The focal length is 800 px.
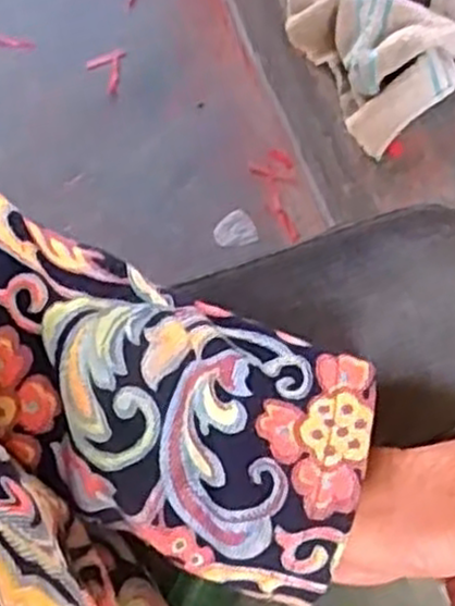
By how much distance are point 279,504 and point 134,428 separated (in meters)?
0.063

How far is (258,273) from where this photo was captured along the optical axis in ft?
1.323

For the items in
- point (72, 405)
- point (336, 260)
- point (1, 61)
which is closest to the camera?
point (72, 405)

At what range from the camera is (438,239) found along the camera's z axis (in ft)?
1.257

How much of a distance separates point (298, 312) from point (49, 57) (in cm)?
75.3

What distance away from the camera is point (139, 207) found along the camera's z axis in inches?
36.05

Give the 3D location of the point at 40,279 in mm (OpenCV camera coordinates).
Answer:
(-73, -9, 312)

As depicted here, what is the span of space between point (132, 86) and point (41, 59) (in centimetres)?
13.4

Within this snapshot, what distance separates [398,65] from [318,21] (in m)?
0.093

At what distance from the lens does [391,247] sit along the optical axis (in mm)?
384

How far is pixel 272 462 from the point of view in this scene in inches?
12.37

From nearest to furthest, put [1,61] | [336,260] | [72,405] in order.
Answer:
[72,405] → [336,260] → [1,61]

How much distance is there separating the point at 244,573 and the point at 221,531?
0.022 m

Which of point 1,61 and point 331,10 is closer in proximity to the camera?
point 331,10

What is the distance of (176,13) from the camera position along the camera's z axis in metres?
0.993

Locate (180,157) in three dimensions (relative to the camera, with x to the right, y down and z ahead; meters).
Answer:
(-0.055, -0.169, 0.921)

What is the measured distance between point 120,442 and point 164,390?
0.087 ft

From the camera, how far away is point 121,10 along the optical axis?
1.004 metres

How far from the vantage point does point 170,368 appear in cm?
32.3

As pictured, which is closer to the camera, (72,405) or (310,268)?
(72,405)

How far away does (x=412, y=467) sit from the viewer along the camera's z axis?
0.331 metres

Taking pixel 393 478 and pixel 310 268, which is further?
pixel 310 268

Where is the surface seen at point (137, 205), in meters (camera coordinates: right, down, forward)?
(-0.103, -0.113, 0.917)
